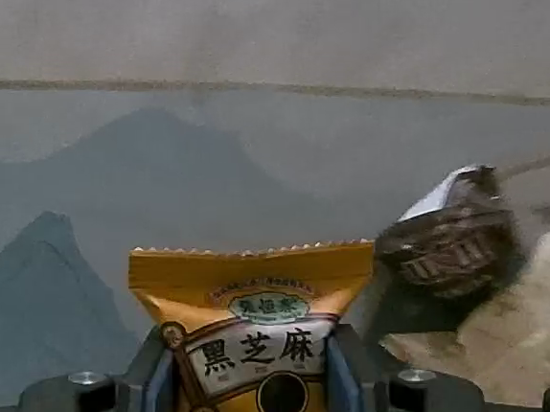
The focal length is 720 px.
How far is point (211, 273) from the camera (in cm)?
14.8
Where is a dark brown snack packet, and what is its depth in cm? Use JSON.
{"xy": [452, 245], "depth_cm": 23.7}
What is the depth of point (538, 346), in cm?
21.2
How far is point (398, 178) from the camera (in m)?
0.271
